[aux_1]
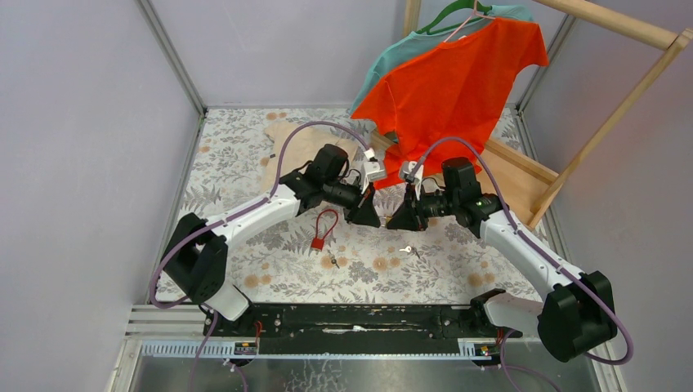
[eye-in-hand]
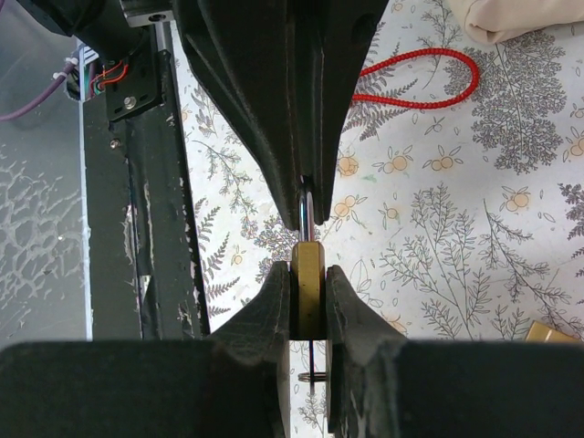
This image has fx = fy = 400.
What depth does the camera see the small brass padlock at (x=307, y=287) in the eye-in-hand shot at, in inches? 4.8 in.
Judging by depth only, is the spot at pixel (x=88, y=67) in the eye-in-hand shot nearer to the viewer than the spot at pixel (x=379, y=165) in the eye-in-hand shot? Nope.
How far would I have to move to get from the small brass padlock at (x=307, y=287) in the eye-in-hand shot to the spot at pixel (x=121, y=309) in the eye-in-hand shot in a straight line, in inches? 12.4 in.
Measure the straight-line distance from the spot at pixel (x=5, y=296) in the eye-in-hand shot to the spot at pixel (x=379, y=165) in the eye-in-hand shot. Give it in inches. 16.8 in.
